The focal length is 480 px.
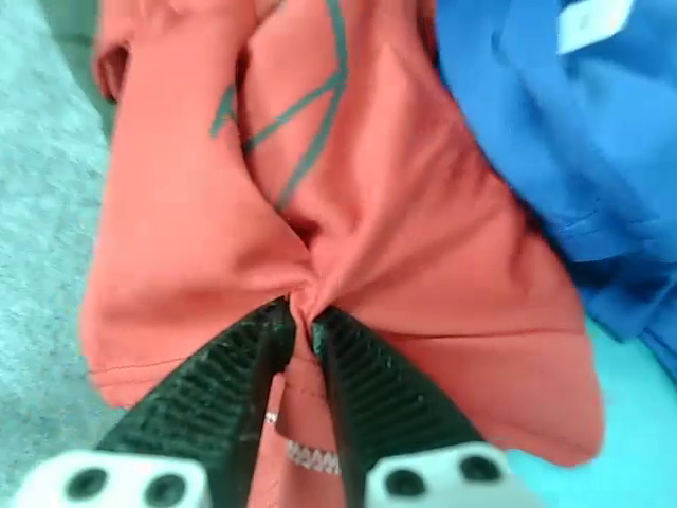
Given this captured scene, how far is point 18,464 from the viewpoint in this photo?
240mm

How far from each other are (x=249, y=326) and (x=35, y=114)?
206 mm

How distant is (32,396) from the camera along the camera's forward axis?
237 mm

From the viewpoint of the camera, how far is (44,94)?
9.76 inches

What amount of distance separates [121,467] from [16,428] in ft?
0.708

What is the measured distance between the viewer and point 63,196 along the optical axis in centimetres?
23.8

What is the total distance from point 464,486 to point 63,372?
0.727ft

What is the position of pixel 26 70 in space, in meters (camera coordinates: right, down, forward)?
(-0.158, -0.091, 0.248)

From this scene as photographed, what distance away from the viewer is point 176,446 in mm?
81

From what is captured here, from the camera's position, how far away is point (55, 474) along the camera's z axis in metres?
0.071

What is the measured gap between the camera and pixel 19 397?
238 millimetres

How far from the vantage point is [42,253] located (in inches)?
9.11

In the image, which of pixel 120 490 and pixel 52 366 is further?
pixel 52 366

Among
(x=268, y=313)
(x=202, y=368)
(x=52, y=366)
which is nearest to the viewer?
(x=202, y=368)

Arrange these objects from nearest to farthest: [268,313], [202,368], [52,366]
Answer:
[202,368], [268,313], [52,366]

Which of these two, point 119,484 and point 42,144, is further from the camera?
point 42,144

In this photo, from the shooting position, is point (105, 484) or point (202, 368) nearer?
point (105, 484)

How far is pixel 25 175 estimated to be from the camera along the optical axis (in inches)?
9.78

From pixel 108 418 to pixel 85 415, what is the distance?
12 millimetres

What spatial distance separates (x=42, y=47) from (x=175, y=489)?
25.1 cm

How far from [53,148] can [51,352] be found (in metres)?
0.103

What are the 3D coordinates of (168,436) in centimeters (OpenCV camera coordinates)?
(-2.8, 3.3, 8.3)

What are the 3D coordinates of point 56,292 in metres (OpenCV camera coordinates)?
(-0.132, 0.022, 0.232)
